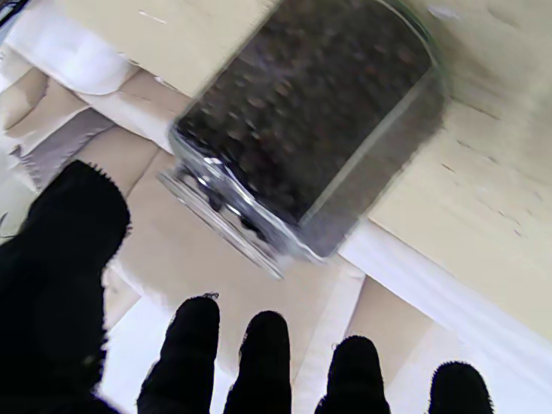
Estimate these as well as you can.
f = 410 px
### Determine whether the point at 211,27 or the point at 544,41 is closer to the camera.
point at 544,41

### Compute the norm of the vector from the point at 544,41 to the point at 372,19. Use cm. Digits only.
7.0

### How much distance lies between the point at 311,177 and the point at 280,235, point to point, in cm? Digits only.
3.1

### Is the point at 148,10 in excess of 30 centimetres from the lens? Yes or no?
yes

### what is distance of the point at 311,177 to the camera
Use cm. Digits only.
18.9

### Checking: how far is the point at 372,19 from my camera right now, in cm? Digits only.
19.7

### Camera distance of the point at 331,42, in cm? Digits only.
19.5

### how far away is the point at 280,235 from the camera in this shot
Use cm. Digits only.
19.6

